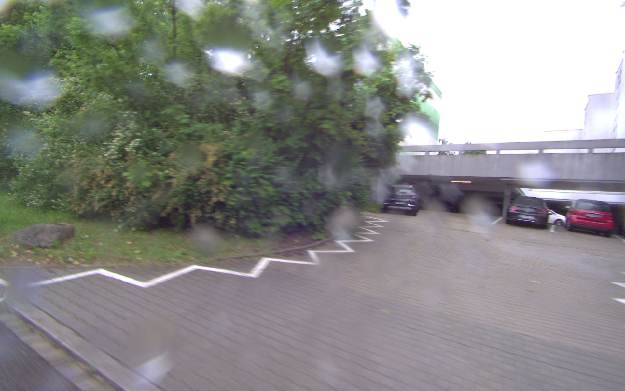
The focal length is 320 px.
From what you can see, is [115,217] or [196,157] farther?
[115,217]

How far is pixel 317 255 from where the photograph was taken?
6754 millimetres

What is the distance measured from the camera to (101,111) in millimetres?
8026

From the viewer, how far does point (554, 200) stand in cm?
2911

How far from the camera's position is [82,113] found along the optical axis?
25.8 feet

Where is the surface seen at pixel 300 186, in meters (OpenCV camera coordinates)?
(-0.30, -0.39, 7.27)

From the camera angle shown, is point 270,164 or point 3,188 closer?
point 270,164

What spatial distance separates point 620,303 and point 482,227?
33.9 ft

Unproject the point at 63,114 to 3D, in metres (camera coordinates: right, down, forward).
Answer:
(-7.08, -2.45, 9.10)

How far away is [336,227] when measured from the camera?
950cm

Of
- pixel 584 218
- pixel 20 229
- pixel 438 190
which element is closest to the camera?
pixel 20 229

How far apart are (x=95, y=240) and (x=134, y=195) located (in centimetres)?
108

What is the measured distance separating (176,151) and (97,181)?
1.95 m

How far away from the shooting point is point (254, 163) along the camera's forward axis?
21.2 ft

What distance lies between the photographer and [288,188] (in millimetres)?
6945

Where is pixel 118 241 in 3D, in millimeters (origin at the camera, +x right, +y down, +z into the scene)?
(-3759, 683, 6158)

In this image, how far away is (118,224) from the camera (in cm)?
741

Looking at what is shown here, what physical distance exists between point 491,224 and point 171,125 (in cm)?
1491

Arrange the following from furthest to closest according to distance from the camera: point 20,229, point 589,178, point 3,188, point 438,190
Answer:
point 438,190 → point 589,178 → point 3,188 → point 20,229

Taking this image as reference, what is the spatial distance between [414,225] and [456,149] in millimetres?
10130

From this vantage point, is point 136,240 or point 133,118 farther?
point 133,118

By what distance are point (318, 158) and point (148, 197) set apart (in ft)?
11.9

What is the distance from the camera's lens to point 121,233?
675 cm
